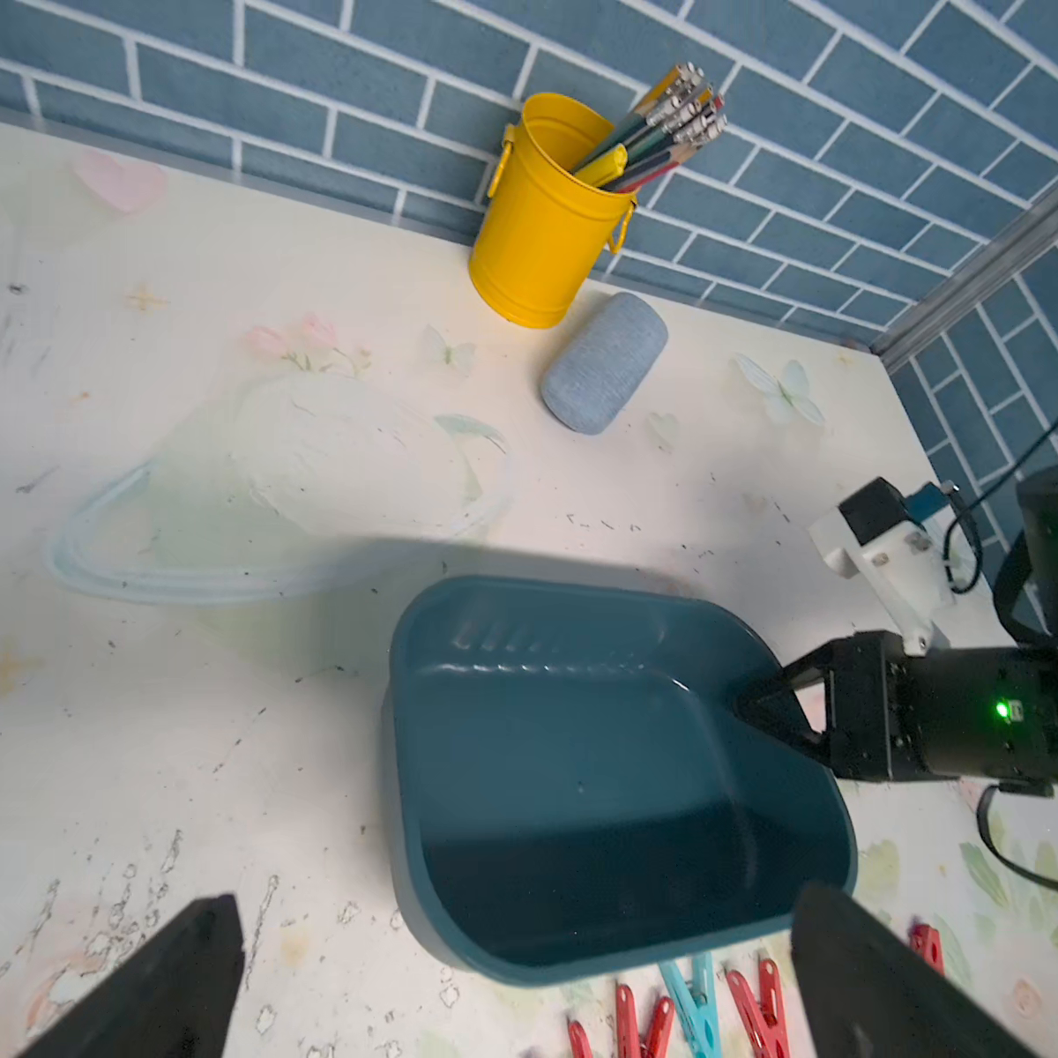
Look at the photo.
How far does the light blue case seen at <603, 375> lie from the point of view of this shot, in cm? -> 45.0
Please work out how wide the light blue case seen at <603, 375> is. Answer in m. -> 0.063
